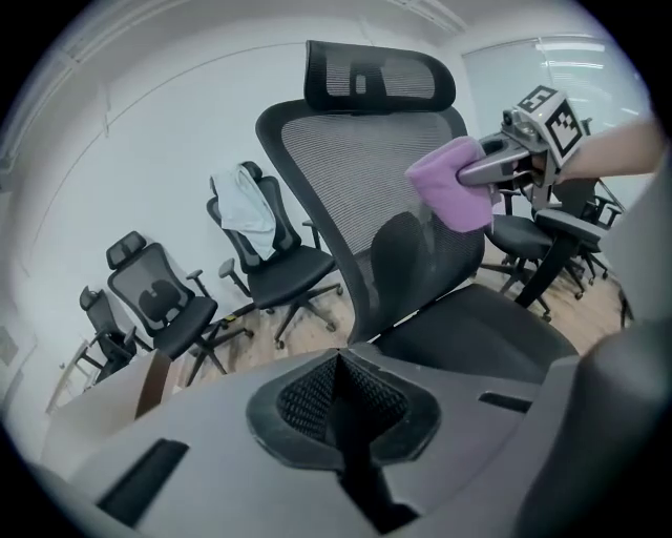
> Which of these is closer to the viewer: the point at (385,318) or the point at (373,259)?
The point at (373,259).
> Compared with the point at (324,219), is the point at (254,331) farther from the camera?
Yes.
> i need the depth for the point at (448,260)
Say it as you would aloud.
Thirty-five centimetres.
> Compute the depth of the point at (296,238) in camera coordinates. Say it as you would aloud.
One hundred sixteen centimetres.
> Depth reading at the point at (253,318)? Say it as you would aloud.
One hundred thirty-one centimetres.
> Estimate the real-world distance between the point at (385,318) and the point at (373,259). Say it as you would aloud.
Fifteen centimetres.
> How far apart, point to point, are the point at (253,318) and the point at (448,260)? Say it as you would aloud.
One hundred forty-seven centimetres.
